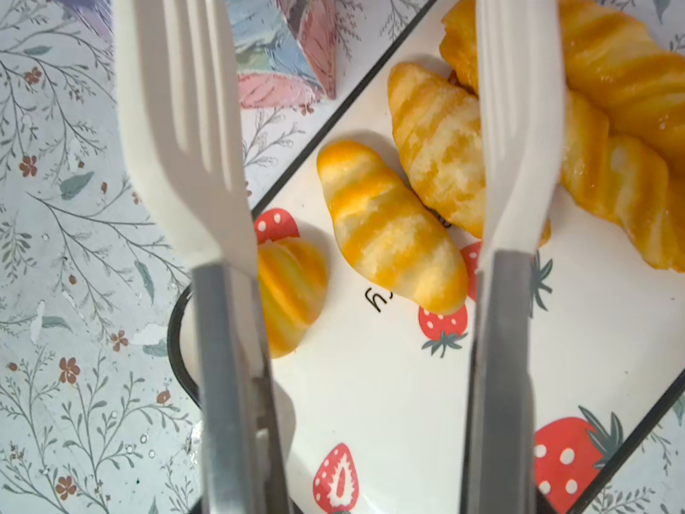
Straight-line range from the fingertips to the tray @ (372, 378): 20 centimeters.
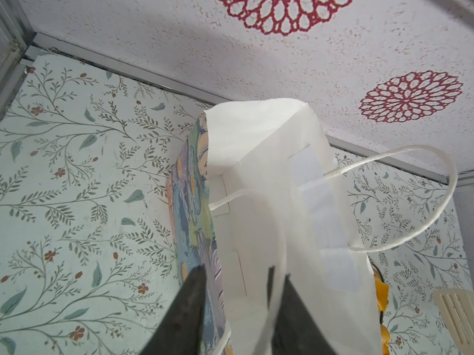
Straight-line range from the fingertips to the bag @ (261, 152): 20 centimeters.
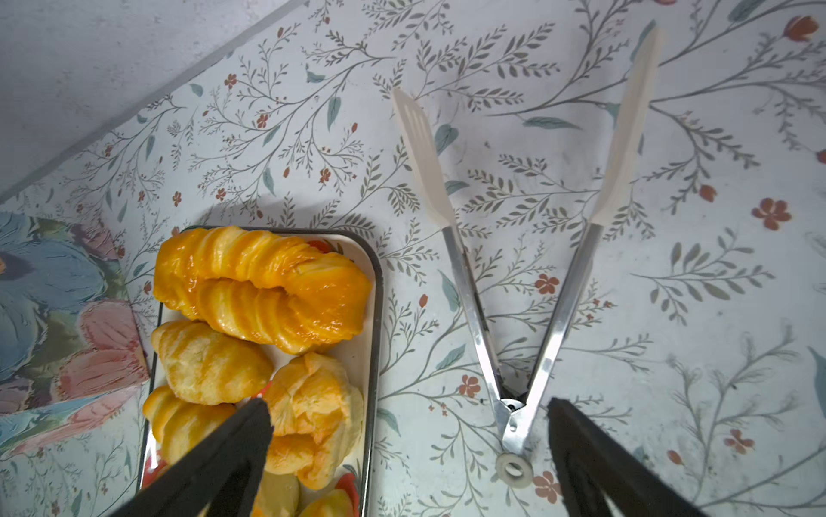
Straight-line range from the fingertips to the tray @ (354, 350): 16 centimeters.
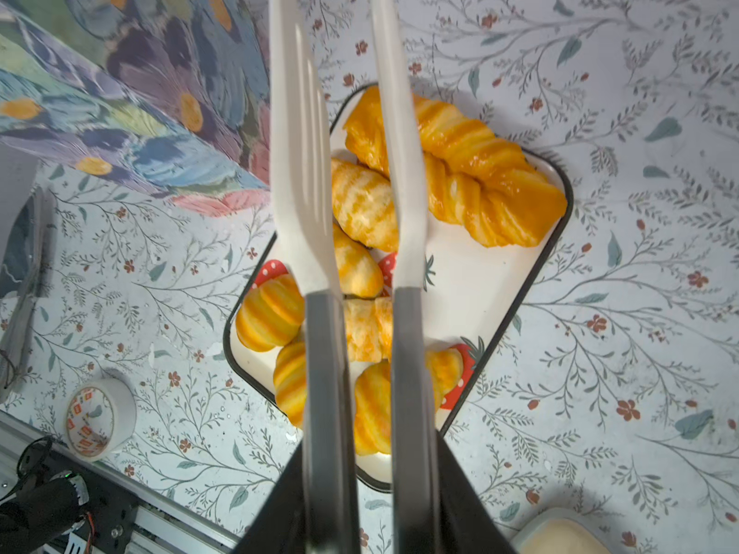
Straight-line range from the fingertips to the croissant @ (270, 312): 26 centimeters.
